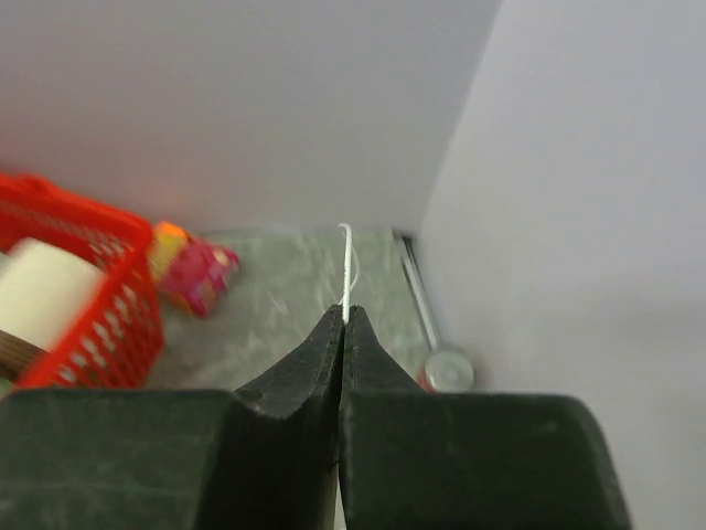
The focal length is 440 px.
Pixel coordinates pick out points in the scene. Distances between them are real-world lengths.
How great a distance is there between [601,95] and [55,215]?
0.535 metres

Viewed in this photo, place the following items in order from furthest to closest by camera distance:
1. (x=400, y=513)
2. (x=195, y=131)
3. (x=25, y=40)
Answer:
(x=195, y=131) → (x=25, y=40) → (x=400, y=513)

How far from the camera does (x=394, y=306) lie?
69.0cm

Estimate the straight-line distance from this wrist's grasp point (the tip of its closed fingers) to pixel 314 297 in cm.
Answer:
53.9

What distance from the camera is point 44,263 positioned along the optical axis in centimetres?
40.3

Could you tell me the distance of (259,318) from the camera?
0.650m

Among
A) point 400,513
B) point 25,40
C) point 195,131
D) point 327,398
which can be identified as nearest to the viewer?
point 400,513

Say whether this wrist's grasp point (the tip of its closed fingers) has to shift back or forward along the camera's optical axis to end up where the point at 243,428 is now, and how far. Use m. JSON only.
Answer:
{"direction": "back", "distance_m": 0.111}

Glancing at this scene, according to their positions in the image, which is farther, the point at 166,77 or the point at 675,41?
the point at 166,77

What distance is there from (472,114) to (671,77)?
0.283m

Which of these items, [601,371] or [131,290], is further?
[131,290]

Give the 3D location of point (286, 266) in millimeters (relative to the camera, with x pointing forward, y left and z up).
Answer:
(711, 123, -6)

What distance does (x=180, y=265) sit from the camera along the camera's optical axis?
2.100ft

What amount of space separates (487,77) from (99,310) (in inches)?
18.88

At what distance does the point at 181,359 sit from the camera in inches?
23.54

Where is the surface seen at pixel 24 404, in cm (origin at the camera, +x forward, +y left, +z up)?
(3.3, 2.6, -1.1)

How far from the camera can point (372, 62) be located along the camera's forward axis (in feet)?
1.664

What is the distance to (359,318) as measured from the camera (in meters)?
0.129

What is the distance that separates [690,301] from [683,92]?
13.7 cm

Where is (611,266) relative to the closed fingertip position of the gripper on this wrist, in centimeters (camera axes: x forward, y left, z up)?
(19.9, -20.8, 1.5)

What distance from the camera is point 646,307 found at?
0.319 meters

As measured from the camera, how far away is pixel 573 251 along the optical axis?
393 mm

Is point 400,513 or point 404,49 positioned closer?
point 400,513

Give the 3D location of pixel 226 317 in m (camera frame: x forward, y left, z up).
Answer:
(0.644, 0.200, -0.081)

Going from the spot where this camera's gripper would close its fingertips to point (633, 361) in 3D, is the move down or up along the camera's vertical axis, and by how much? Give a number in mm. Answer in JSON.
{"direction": "down", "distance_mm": 58}

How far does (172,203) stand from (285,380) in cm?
65.3

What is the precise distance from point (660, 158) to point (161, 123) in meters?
0.530
